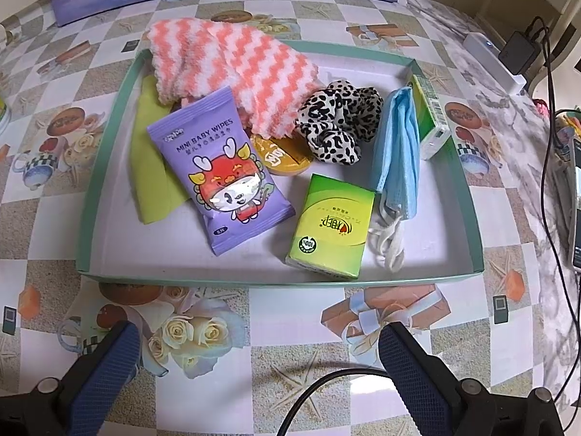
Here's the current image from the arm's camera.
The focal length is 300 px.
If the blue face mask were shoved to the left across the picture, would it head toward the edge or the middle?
The middle
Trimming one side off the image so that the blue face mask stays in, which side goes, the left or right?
Left
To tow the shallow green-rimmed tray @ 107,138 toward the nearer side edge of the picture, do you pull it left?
Yes
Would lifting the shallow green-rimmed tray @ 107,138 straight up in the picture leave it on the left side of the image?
Yes
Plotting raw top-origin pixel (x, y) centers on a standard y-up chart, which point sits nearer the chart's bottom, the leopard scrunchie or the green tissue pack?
The leopard scrunchie
